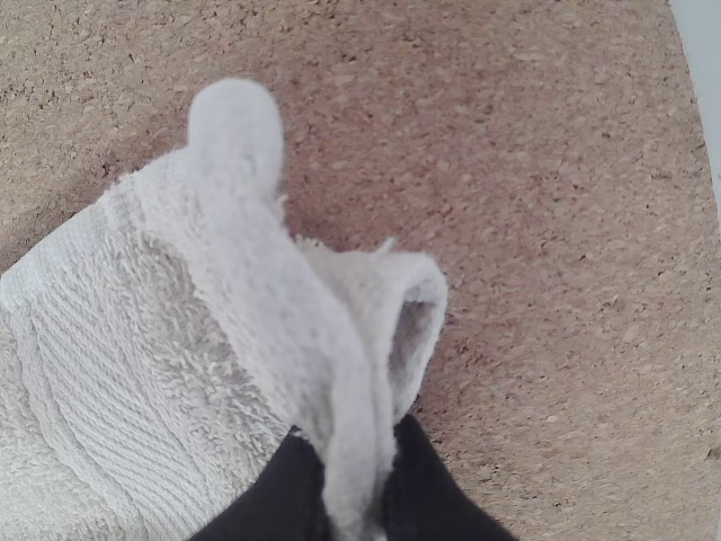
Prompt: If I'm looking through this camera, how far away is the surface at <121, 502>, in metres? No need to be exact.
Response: It's about 0.11m away.

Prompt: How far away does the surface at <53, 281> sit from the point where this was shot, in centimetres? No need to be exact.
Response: That's 10cm.

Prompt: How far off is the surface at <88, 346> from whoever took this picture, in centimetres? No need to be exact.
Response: Looks like 10cm.

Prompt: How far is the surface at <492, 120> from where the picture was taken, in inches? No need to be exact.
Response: 4in or so.

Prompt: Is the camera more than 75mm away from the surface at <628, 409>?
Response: yes

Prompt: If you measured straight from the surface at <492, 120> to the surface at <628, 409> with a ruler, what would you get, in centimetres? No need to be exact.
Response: Somewhere around 5cm.

